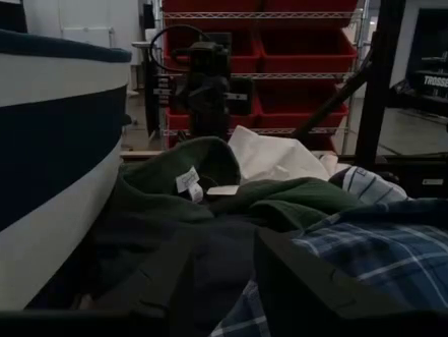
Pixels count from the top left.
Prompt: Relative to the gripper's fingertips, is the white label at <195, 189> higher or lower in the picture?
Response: higher

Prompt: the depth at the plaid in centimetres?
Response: 14.7 cm

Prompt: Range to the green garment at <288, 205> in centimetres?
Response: 33.4 cm

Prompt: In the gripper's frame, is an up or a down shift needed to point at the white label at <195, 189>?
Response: down

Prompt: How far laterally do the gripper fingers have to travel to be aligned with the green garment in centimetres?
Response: 8.2 cm right

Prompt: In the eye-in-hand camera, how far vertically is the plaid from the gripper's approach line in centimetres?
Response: 2.2 cm down

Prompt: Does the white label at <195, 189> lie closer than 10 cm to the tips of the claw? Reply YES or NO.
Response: NO

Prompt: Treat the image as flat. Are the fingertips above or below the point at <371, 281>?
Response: above

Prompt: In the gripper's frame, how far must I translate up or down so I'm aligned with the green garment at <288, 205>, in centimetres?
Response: 7.6 cm down

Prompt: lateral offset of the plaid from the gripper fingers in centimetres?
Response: 9.5 cm right

